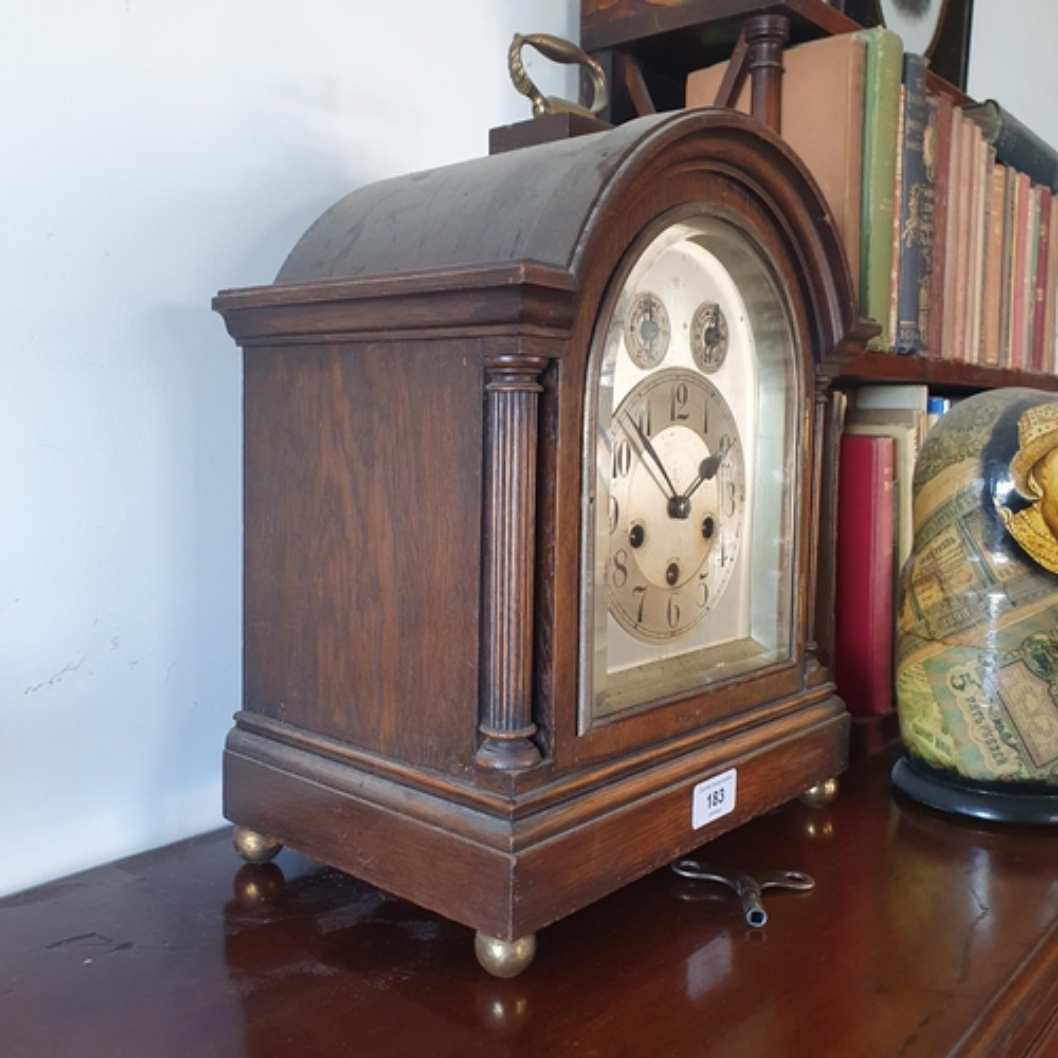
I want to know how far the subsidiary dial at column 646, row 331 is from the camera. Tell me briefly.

Roughly 809 millimeters.

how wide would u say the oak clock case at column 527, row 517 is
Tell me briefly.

About 272 millimeters, judging by the image.

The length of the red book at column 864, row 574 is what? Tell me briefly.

Roughly 175 millimeters at its longest.

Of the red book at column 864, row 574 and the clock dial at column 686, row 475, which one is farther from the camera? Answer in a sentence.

My answer is the red book.

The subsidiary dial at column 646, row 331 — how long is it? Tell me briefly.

36 millimeters or so.

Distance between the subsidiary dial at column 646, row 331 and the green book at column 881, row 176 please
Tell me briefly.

Roughly 310 millimeters.

